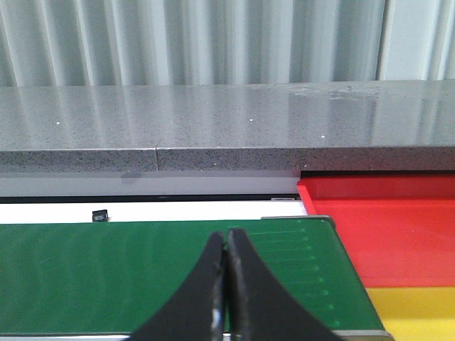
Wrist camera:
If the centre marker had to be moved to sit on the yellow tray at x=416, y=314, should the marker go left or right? right
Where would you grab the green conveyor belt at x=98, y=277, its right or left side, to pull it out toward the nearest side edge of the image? left
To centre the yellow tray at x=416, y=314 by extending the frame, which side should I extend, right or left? right
